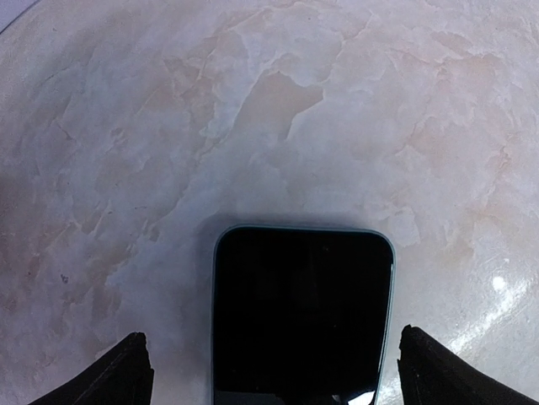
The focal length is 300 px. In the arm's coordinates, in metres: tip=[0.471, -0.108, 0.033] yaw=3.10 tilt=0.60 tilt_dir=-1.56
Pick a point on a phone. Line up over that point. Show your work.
Phone: pixel (301, 295)
Spot straight below the gripper: (275, 337)
Error right in the picture ≈ 0.010 m
Error up in the picture ≈ 0.017 m
Picture right, in the arm's axes = (cos(yaw), sin(yaw)) = (cos(3.10), sin(3.10)) = (-0.999, 0.042)
Picture up, in the arm's axes = (-sin(yaw), cos(yaw)) = (-0.042, -0.999)
Move = error right · picture right + error up · picture up = 0.010 · (-0.999, 0.042) + 0.017 · (-0.042, -0.999) = (-0.011, -0.017) m
Target = tip + move = (0.471, -0.108) + (-0.011, -0.017) = (0.460, -0.125) m
Distance to move = √((-0.011)² + (-0.017)²) = 0.02025 m
Lined up already (within 0.02 m)? 0.02025 ≥ 0.02, so no
